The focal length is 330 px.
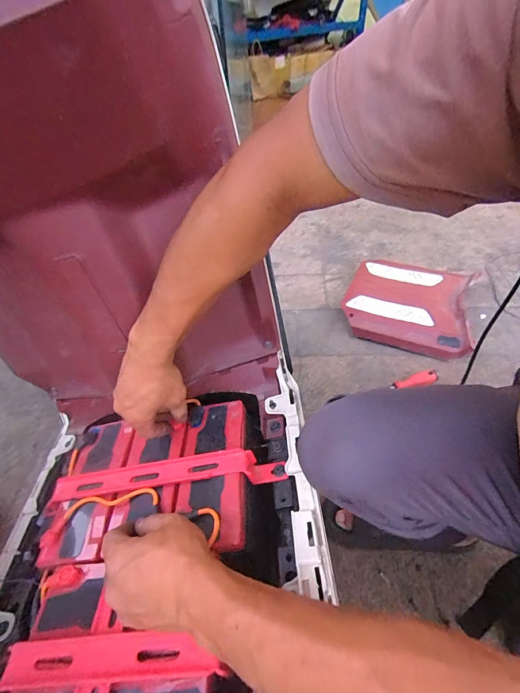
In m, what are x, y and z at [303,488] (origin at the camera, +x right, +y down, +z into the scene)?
(0.049, 0.160, 0.362)

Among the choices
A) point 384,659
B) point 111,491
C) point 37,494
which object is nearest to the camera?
point 384,659

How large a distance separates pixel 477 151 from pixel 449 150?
0.019 metres

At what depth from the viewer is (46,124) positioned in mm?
251

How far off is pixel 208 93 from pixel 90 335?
282mm

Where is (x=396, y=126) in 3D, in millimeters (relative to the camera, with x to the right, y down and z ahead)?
(83, -133, 203)

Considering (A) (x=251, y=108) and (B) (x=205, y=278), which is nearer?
(B) (x=205, y=278)

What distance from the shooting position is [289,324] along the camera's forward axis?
38.96 inches

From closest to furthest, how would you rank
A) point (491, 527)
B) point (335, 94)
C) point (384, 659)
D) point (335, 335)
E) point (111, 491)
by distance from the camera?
point (384, 659) < point (335, 94) < point (491, 527) < point (111, 491) < point (335, 335)

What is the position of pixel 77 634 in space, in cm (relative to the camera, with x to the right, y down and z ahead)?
(-16.3, 25.7, 28.3)

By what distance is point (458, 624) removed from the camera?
1.566ft

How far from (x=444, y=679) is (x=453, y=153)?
0.938ft

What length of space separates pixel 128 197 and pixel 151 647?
1.339 feet

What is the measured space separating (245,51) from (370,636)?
2735 mm

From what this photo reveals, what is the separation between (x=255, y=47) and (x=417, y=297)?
218.0cm

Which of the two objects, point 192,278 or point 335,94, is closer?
point 335,94

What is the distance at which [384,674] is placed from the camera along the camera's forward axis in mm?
152

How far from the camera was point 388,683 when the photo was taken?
149 mm

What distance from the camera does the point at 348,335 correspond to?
0.914 metres

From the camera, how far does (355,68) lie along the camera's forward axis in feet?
0.673

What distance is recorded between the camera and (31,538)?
417 millimetres

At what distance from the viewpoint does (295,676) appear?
0.172 meters

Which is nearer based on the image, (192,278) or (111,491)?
(192,278)
